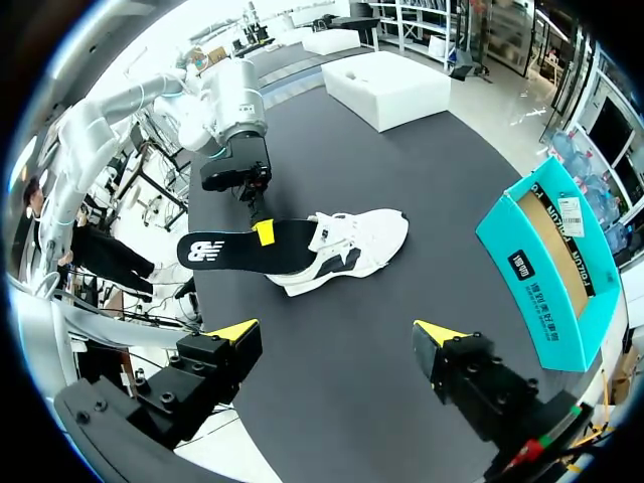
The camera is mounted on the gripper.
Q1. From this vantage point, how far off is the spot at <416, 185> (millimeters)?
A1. 473

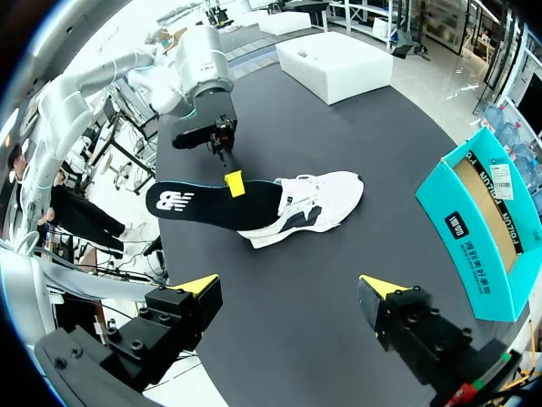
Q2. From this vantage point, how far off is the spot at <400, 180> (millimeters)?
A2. 397

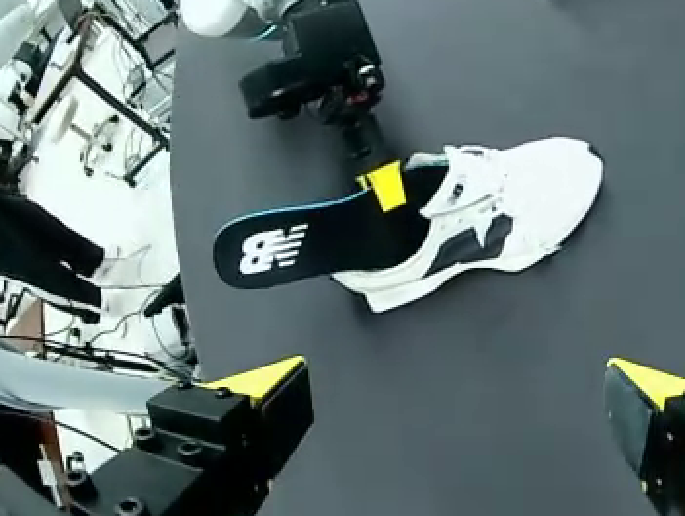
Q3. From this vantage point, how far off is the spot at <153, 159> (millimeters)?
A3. 2070

